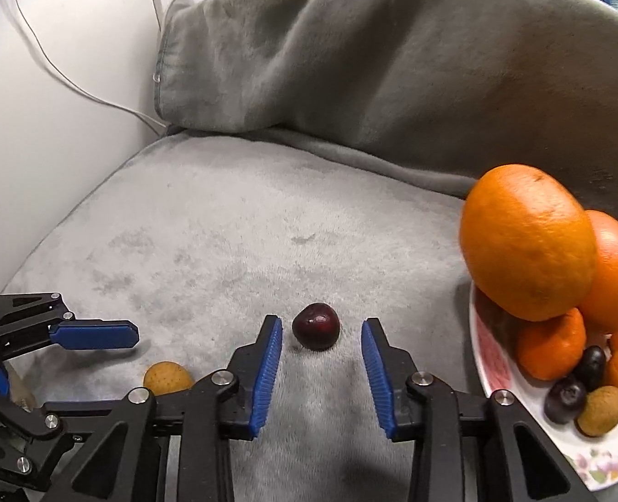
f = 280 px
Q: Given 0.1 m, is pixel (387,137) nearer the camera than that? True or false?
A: false
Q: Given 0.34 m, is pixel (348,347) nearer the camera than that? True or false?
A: true
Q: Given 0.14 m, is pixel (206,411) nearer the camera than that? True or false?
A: true
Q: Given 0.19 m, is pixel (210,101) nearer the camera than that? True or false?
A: false
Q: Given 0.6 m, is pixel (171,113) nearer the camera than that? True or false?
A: true
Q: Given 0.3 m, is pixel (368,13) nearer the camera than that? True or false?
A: true
